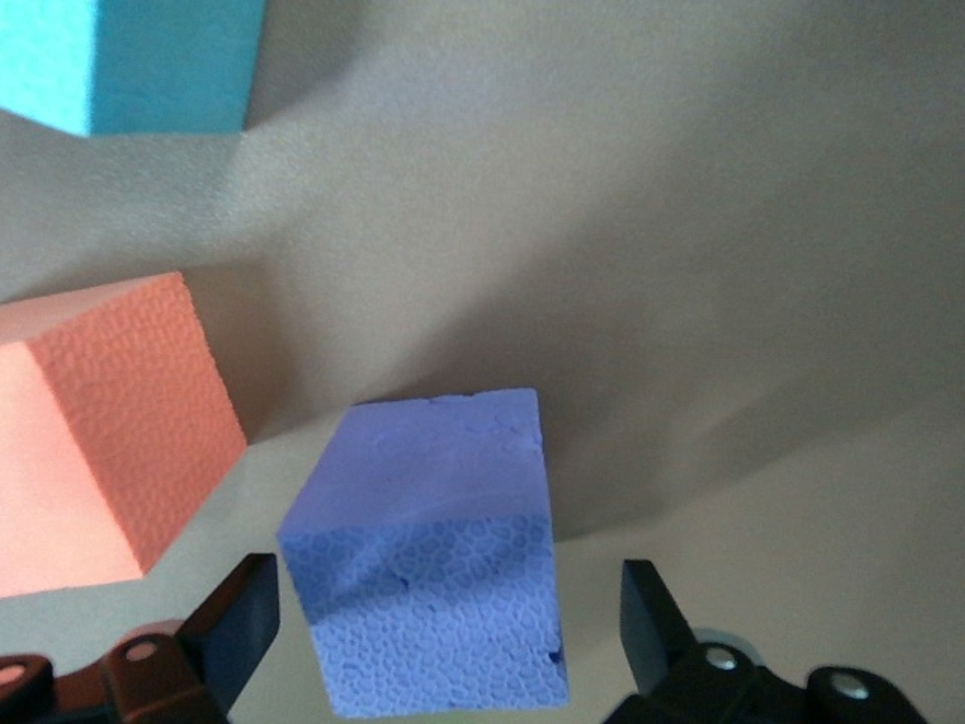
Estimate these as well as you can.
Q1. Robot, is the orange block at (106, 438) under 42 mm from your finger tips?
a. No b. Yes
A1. a. No

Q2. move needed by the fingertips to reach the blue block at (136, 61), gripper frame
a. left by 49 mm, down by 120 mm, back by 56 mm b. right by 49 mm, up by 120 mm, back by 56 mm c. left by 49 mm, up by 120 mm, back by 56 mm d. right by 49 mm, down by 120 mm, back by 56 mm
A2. c. left by 49 mm, up by 120 mm, back by 56 mm

